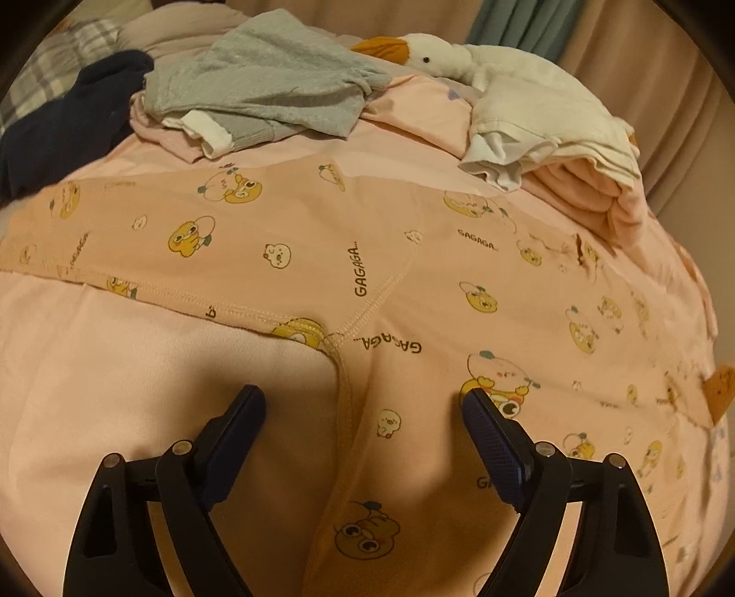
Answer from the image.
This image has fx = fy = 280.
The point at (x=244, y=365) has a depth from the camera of 10.9cm.
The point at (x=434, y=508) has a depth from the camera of 8.9cm.
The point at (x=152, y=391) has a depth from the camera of 9.0cm.
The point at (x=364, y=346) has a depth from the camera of 12.3cm.
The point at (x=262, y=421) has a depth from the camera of 9.8cm.
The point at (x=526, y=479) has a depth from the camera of 6.2cm.
